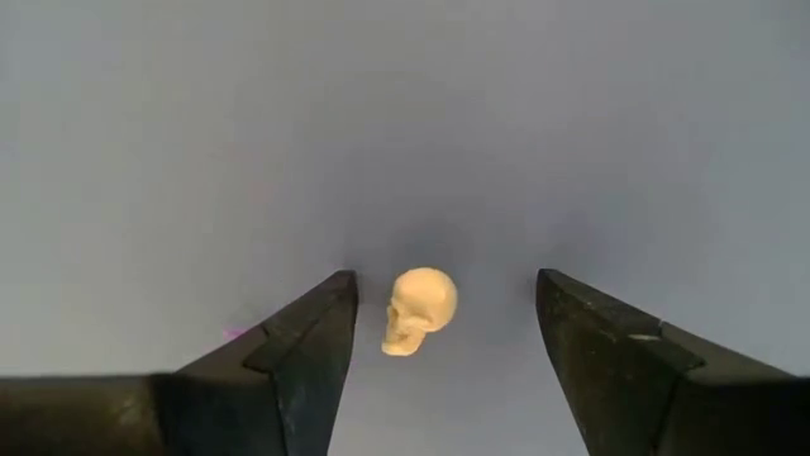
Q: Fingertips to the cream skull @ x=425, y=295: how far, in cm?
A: It's 1.4 centimetres.
